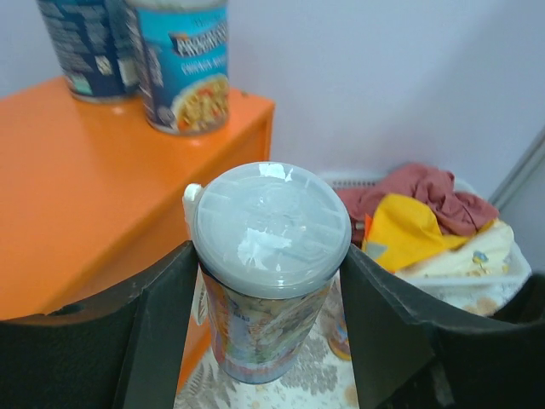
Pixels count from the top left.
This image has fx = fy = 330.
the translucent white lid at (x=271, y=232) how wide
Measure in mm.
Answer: About 63mm, judging by the image.
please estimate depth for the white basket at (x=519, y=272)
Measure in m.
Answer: Somewhere near 0.545m.
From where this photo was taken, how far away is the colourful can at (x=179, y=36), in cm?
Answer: The colourful can at (x=179, y=36) sits about 25.5cm away.
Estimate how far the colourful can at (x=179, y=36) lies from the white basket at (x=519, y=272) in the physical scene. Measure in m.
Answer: Approximately 0.612m.
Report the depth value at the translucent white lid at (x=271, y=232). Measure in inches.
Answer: Approximately 5.2in.
